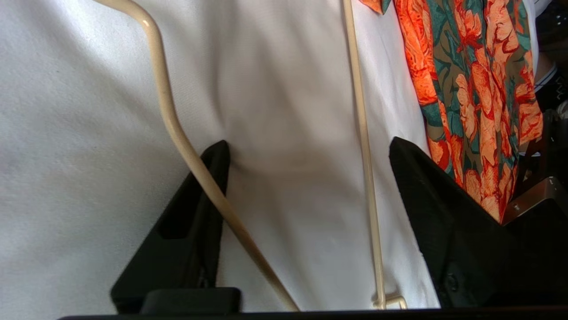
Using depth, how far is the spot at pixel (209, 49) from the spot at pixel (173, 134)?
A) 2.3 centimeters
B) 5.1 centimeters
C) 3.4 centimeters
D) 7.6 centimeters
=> C
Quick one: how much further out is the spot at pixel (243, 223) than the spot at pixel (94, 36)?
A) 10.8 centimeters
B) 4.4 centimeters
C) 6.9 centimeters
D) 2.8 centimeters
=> D
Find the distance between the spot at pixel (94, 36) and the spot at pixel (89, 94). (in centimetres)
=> 1.7 centimeters.
